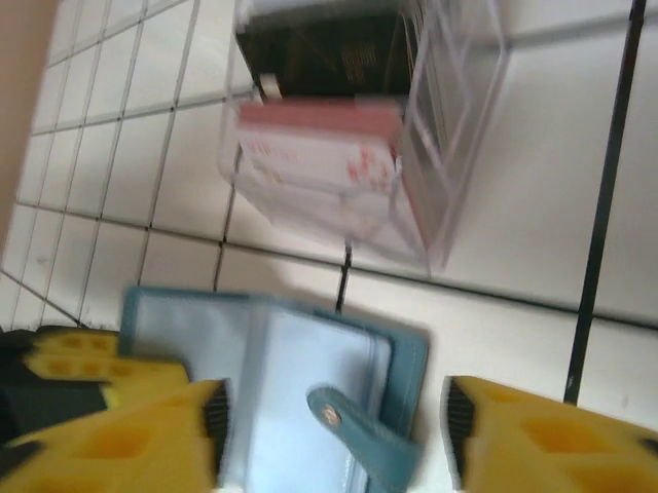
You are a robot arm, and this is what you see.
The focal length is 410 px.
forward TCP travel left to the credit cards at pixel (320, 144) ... 0.082 metres
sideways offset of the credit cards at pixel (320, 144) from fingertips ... left: 0.005 metres
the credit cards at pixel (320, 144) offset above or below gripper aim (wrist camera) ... up: 0.041 metres
